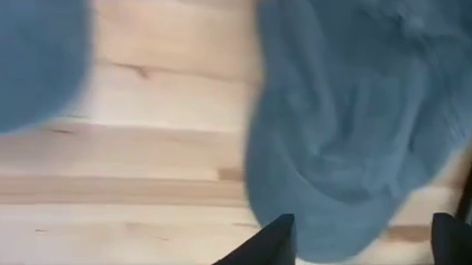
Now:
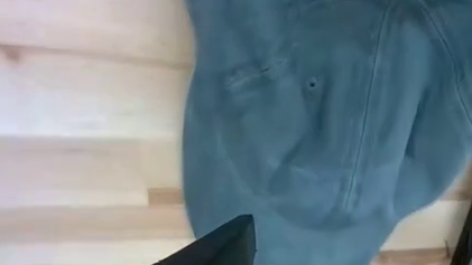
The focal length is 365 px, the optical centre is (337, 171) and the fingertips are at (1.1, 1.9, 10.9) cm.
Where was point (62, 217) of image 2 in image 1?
[157, 186]
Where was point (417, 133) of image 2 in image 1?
[416, 133]
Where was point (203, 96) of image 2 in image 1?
[268, 104]
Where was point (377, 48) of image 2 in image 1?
[390, 72]
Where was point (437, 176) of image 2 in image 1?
[430, 165]
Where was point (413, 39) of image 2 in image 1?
[416, 66]
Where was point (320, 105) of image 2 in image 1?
[348, 112]
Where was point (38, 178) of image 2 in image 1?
[146, 157]
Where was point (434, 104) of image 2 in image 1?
[429, 113]
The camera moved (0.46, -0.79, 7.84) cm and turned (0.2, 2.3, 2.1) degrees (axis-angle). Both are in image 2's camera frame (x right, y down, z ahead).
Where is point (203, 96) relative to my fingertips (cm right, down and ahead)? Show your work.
In image 1: (268, 104)
Lens distortion: small
With the camera's turn undone = (268, 104) rotated by (-0.2, -2.3, -2.1) degrees = (250, 108)
Parallax in x = 250 - 203 = 47 px
Pixels from centre = 250 - 337 = -87 px
Depth = (focal length * move right - pixels from centre * move ahead) / parallax = (365 * 0.46 - (-87) * 7.84) / 47 = (167.9 - (-682.08)) / 47 = 849.98 / 47 = 18.1 cm
Right of the camera = (x - centre x) * depth / focal length = (203 - 337) * 18.1 / 365 = -6.6 cm
Down from the camera = (y - centre y) * depth / focal length = (96 - 171) * 18.1 / 365 = -3.7 cm
From the fingertips = (right, down, depth) - fingertips = (-6.6, -3.7, 18.1) - (1.1, 1.9, 10.9) = (-7.7, -5.6, 7.2) cm
Between the fingers? no
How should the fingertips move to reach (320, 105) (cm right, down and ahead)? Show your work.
In image 1: (348, 112)
Lens distortion: small, but the parallax is too slight for a reliable depth
Depth ~ 19.3 cm
Right of the camera = (x - centre x) * depth / focal length = (320 - 337) * 19.3 / 365 = -0.9 cm
Down from the camera = (y - centre y) * depth / focal length = (105 - 171) * 19.3 / 365 = -3.5 cm
From the fingertips = (right, down, depth) - fingertips = (-0.9, -3.5, 19.3) - (1.1, 1.9, 10.9) = (-2.0, -5.4, 8.4) cm
Between the fingers? no
